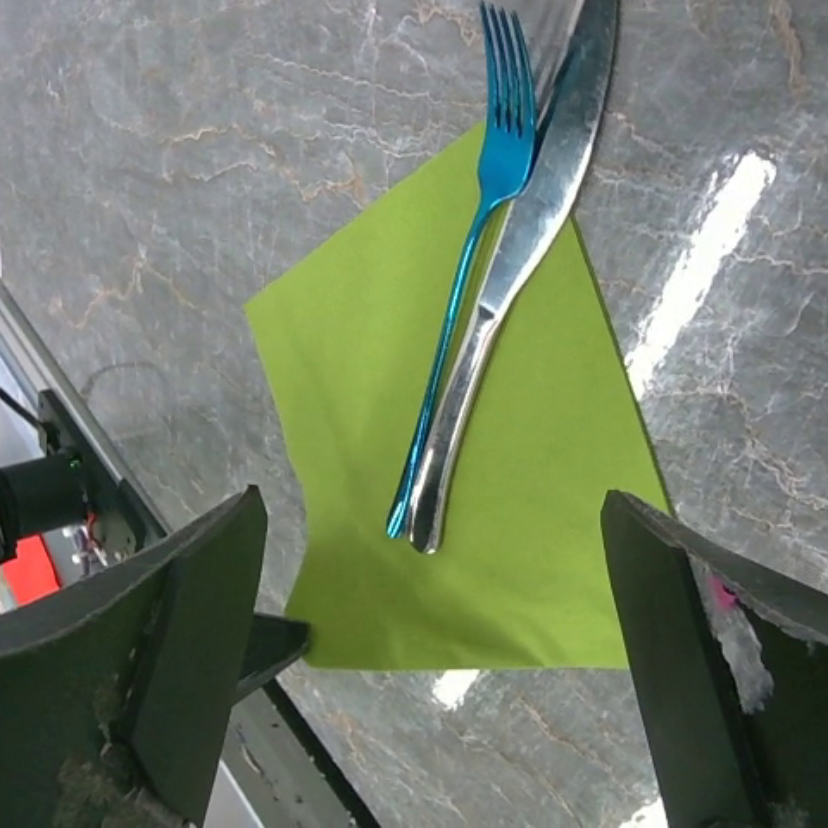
For the silver utensil seen at (539, 214) to be deleted by the crop, which half of the frame should be trimmed off, left or right?
Right

Which side of the frame, left or right, is free of the silver utensil seen at (539, 214)?
Left

